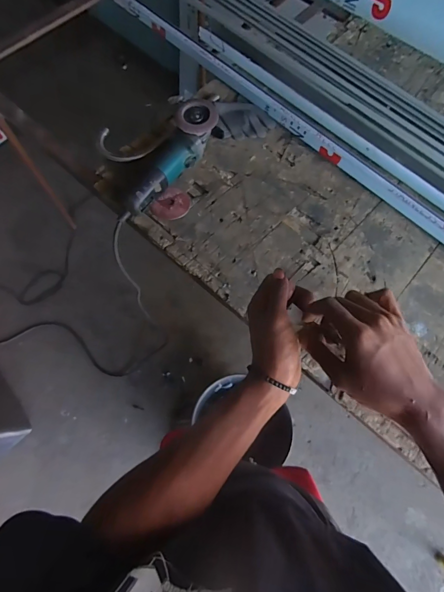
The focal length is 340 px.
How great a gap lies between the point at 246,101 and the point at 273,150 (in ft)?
0.524

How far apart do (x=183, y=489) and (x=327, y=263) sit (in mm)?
528

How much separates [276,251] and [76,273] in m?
1.164

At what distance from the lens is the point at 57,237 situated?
1.572 metres

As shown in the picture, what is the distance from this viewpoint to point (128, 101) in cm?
205.8

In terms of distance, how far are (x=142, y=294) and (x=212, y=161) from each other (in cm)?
79.1

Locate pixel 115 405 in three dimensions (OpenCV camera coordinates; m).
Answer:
(-0.431, 0.443, 1.356)

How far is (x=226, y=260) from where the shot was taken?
0.709 meters

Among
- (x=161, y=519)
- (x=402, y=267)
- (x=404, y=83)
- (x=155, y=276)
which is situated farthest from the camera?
(x=155, y=276)

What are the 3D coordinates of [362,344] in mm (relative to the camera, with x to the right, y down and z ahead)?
(129, 45, 309)

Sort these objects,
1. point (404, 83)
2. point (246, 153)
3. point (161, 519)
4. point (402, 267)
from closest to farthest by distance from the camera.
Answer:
point (161, 519) < point (402, 267) < point (246, 153) < point (404, 83)

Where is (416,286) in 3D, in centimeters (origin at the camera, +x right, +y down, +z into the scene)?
(40.8, -2.0, 70.4)

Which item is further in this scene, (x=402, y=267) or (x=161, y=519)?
(x=402, y=267)

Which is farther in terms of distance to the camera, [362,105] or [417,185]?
[362,105]

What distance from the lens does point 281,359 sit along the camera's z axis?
0.352m

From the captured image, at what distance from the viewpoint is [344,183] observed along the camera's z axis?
78.4 cm

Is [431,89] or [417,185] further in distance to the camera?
[431,89]

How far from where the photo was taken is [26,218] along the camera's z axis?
1.559 meters

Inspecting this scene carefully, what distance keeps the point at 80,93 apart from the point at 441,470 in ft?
7.493

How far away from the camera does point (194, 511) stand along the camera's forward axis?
1.145 feet

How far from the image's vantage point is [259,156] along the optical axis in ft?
2.654

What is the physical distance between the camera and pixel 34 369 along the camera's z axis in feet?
4.481

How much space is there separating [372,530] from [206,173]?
1.367 m
